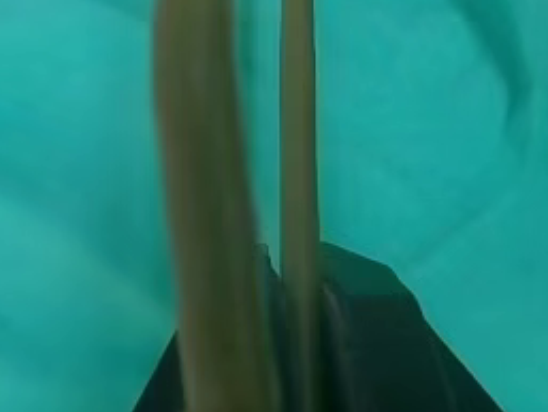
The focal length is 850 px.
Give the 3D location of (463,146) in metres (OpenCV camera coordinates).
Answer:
(0.033, -0.010, 0.151)

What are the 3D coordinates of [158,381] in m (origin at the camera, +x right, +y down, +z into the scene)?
(-0.010, 0.016, 0.075)

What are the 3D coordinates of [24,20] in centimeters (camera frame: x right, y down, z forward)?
(-5.6, -4.2, 18.8)

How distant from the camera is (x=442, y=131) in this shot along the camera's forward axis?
15.3 centimetres

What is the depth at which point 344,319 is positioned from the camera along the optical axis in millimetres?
74

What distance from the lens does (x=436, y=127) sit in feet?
0.51

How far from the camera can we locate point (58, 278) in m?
0.16

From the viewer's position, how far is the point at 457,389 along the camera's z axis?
0.07 meters

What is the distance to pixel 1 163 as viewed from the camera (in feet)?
0.57

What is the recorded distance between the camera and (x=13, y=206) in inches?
6.70

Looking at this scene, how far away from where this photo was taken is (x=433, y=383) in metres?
0.07

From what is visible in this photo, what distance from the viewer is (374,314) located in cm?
7.5
